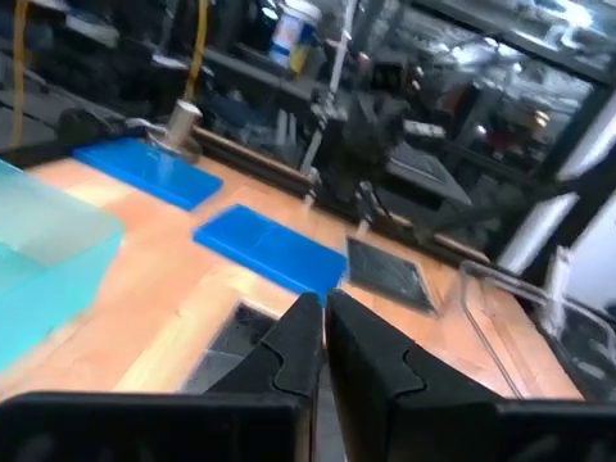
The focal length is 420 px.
depth of pixel x=13, y=96
Tell me briefly.
Answer:
Relative to the camera, pixel x=13, y=96 sits at a depth of 3077 mm.
I need to know: is pixel x=467, y=202 nearer the camera than pixel x=85, y=81 is?
Answer:
Yes
Find the distance between pixel x=501, y=403 and the camera. Tell me briefly.
Answer:
Pixel x=501, y=403 has a depth from the camera of 35 mm.
How much extra distance from the camera does pixel x=416, y=200 have compared with pixel x=84, y=176? Tell me briefly.
Answer:
Subtracting the depth of pixel x=84, y=176 from that of pixel x=416, y=200 gives 611 mm.
What's the camera depth reading for pixel x=40, y=125? Tell me briefly.
Answer:
The distance from the camera to pixel x=40, y=125 is 2858 mm.
Could you work out the distance between pixel x=84, y=176 and pixel x=85, y=81? Tell me briefly.
Answer:
Taking depth into account, pixel x=84, y=176 and pixel x=85, y=81 are 3486 mm apart.
